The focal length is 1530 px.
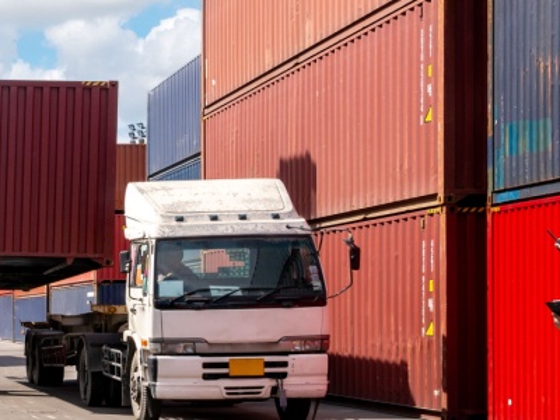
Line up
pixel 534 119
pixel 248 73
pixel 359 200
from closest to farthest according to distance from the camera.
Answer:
pixel 534 119 → pixel 359 200 → pixel 248 73

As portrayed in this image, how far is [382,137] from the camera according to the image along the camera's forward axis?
16445 millimetres

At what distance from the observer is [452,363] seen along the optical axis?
15196mm

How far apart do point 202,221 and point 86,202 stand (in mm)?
4723

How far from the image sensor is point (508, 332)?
47.8 feet

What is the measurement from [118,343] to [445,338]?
12.6 ft

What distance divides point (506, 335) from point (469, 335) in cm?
72

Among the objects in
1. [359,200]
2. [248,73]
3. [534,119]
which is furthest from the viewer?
[248,73]

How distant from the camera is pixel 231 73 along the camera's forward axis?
22115 millimetres

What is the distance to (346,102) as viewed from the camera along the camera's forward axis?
1738 cm

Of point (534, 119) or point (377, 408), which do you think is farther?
point (377, 408)

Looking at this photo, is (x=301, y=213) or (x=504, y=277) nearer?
(x=504, y=277)

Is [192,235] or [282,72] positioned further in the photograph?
[282,72]

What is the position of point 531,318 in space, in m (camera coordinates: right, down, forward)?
(2.26, 0.98, 14.11)

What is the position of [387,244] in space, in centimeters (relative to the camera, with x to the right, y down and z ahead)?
(112, 36, 1634)

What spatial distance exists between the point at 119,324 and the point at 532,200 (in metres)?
5.42

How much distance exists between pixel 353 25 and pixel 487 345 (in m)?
4.14

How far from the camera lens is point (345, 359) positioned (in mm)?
17807

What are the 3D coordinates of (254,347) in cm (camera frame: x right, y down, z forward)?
(-24, 129, 1435)

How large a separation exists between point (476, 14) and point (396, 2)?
0.99 metres

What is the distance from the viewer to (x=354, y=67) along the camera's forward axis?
678 inches

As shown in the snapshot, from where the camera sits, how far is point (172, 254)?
576 inches

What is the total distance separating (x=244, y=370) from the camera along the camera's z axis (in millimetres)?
14273
